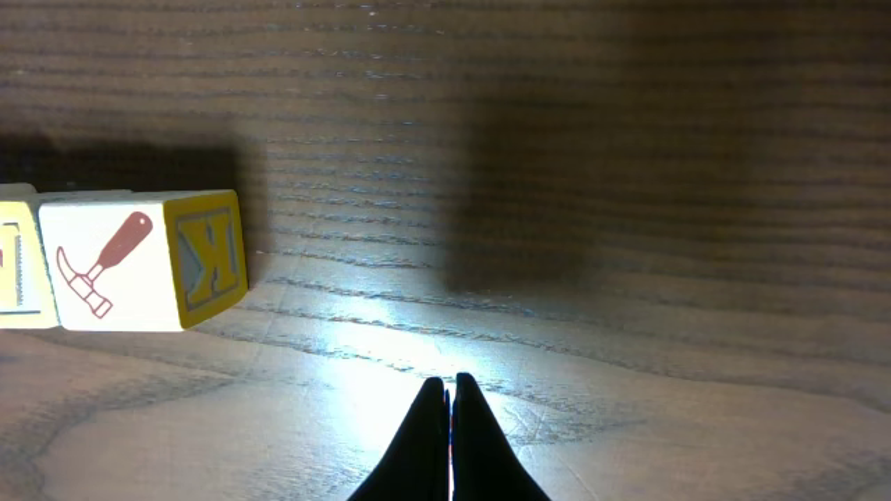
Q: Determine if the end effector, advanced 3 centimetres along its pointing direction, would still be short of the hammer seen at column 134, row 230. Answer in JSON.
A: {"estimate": false}
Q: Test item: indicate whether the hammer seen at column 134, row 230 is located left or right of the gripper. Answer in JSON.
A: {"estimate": "left"}
